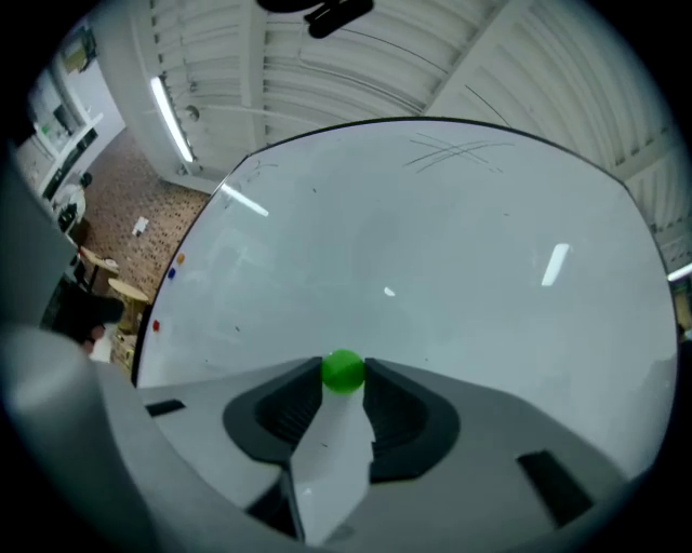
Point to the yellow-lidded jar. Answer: Yellow-lidded jar not found.
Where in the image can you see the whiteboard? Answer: 433,250
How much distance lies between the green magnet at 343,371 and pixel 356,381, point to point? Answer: About 1.2 centimetres.
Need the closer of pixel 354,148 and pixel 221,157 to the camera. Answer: Pixel 354,148.
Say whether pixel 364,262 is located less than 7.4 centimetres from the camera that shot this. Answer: Nope.
